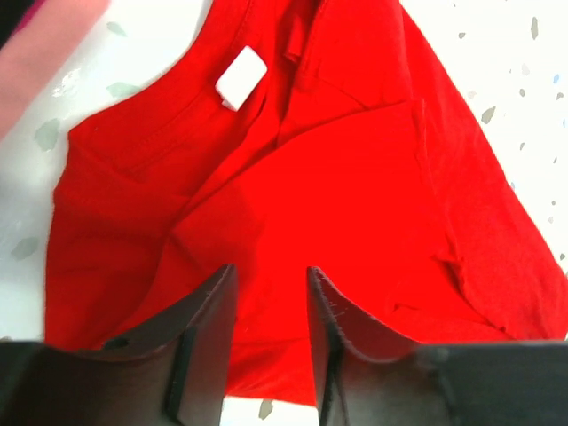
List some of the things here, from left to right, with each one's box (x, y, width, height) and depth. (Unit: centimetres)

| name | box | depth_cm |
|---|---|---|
| red cloth | [46, 0, 522, 404] | 19.0 |
| white block | [216, 46, 51, 65] | 16.4 |

